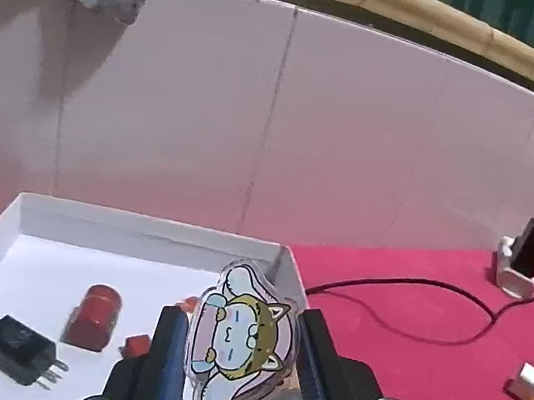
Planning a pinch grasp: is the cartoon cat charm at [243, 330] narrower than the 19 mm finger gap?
nope
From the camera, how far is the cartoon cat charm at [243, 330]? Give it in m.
about 0.114 m
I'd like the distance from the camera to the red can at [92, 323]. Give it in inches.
about 11.4 in
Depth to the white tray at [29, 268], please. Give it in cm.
about 35.9 cm
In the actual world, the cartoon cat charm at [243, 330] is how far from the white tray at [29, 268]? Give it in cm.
about 30.2 cm
